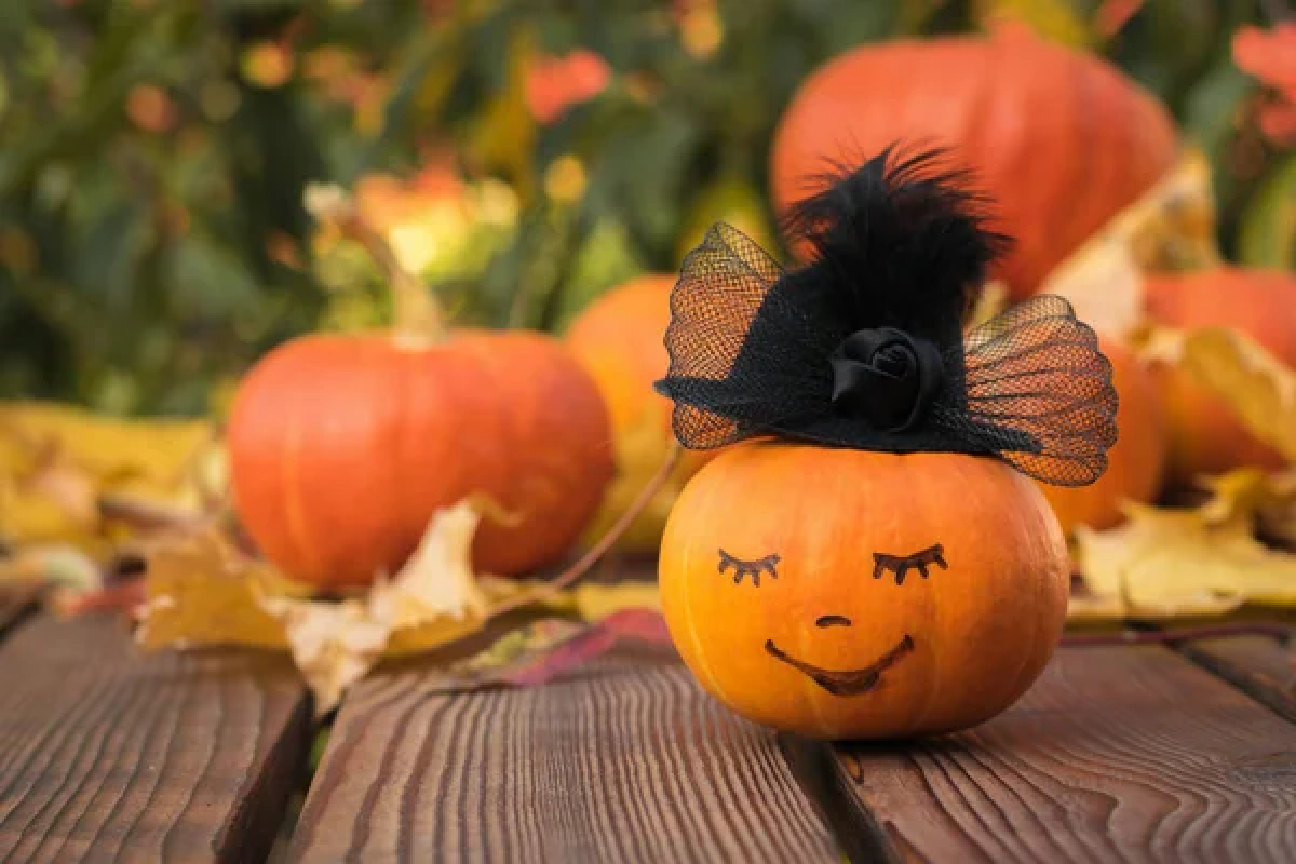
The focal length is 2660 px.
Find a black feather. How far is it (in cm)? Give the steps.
Pixel: (897, 243)
Edges: (787, 214), (990, 264)
Span in the image = √((990 − 787)² + (264 − 214)²) = 209 px
Real span ≈ 6.0 cm
Depth = focal length × real span ÷ span in the image = 2660 × 6.0 ÷ 209 = 76.4 cm
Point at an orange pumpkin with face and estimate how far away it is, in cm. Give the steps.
Pixel: (862, 586)
Edges: (659, 577), (1065, 599)
Span in the image = √((1065 − 659)² + (599 − 577)²) = 407 px
Real span ≈ 11.2 cm
Depth = focal length × real span ÷ span in the image = 2660 × 11.2 ÷ 407 = 73.2 cm
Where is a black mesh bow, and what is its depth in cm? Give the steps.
Pixel: (886, 338)
Edges: (675, 294), (1111, 381)
Span in the image = √((1111 − 675)² + (381 − 294)²) = 445 px
Real span ≈ 12.7 cm
Depth = focal length × real span ÷ span in the image = 2660 × 12.7 ÷ 445 = 75.9 cm
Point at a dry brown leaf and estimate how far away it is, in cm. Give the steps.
Pixel: (309, 623)
Edges: (141, 614), (534, 588)
Span in the image = √((534 − 141)² + (614 − 588)²) = 394 px
Real span ≈ 13.2 cm
Depth = focal length × real span ÷ span in the image = 2660 × 13.2 ÷ 394 = 89.1 cm
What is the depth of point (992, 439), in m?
0.745
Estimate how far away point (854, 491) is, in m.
0.734
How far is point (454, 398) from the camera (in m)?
1.011
